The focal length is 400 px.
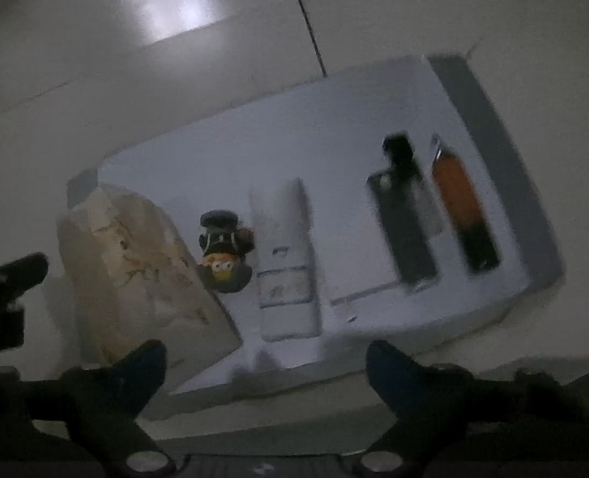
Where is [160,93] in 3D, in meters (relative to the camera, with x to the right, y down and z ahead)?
(-0.145, -0.162, 0.404)

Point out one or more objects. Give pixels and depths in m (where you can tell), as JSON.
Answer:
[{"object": "beige paper bag", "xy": [138, 267]}, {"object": "orange-and-black bottle", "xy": [462, 202], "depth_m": 0.303}, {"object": "grey mat", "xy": [319, 144], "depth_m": 0.358}, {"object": "small dark figurine", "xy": [222, 251], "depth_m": 0.315}, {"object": "white tube", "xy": [285, 261], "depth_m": 0.327}]

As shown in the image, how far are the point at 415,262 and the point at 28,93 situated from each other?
0.54 meters

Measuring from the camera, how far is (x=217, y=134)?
37.5 cm

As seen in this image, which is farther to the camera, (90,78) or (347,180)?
(90,78)

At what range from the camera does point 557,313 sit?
0.30 metres

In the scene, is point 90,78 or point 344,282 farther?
point 90,78

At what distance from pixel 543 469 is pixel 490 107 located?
0.38m

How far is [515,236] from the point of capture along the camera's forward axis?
315 mm

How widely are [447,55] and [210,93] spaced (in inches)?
10.06

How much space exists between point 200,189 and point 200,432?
8.66 inches

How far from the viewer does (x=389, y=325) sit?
308 mm

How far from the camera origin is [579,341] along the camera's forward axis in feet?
0.94

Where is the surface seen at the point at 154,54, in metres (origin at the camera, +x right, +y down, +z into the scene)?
(-0.164, -0.223, 0.422)

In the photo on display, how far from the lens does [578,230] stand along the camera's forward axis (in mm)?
312

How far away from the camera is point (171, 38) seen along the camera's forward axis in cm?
42.6

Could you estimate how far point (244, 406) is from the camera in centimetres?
31.4
